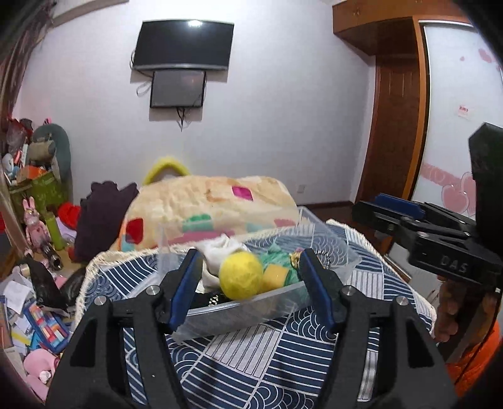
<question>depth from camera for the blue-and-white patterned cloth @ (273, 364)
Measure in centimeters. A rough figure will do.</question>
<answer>16 cm.</answer>
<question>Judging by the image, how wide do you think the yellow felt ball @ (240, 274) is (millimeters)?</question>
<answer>40 mm.</answer>
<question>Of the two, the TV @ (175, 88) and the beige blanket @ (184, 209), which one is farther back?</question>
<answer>The TV.</answer>
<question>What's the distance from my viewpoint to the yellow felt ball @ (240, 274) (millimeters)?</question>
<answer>164 mm.</answer>
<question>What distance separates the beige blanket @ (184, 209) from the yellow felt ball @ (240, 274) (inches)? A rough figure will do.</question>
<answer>21 in.</answer>
